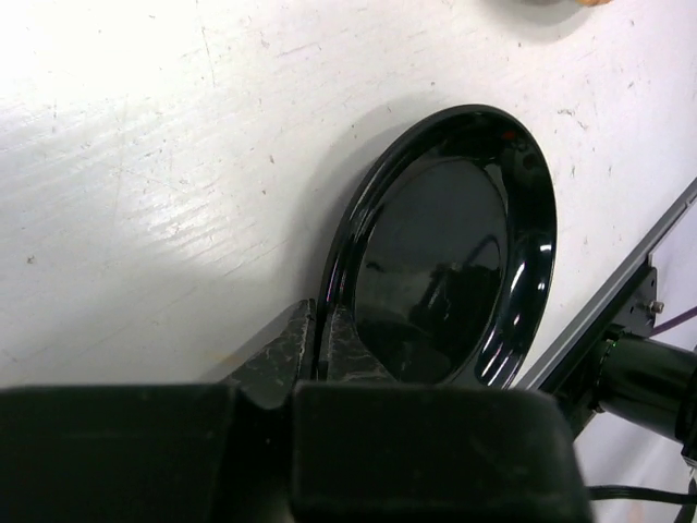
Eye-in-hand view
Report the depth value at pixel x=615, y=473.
Roughly 0.447 m.
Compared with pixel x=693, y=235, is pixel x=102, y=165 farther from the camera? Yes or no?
No.
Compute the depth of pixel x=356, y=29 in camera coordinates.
Roughly 0.144 m.
